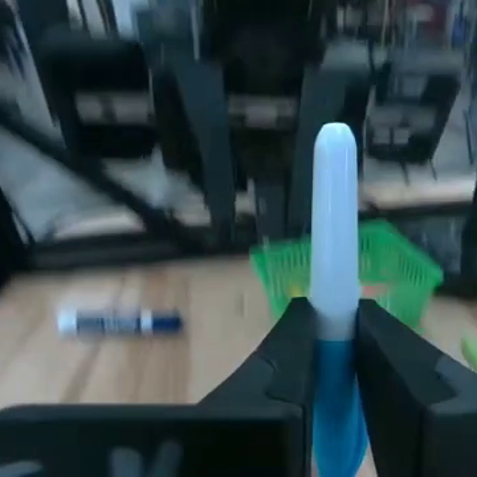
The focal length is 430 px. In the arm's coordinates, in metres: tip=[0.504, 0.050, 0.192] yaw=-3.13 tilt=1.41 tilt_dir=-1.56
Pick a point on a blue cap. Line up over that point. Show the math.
Blue cap: at (331, 343)
Spot straight below the gripper: (333, 312)
Gap right in the picture ≈ -0.002 m
Gap up in the picture ≈ -0.016 m
Picture right, in the arm's axes = (cos(yaw), sin(yaw)) = (cos(-3.13), sin(-3.13)) = (-1.000, -0.012)
Picture up, in the arm's axes = (-sin(yaw), cos(yaw)) = (0.012, -1.000)
Move = gap right * picture right + gap up * picture up = -0.002 * (-1.000, -0.012) + (-0.016) * (0.012, -1.000) = (0.002, 0.016) m
Target = tip + move = (0.504, 0.050) + (0.002, 0.016) = (0.506, 0.066) m
Distance to move = sqrt(0.002^2 + 0.016^2) = 0.016 m
Lined up before moving (within 0.02 m)? 0.016 < 0.02, so yes
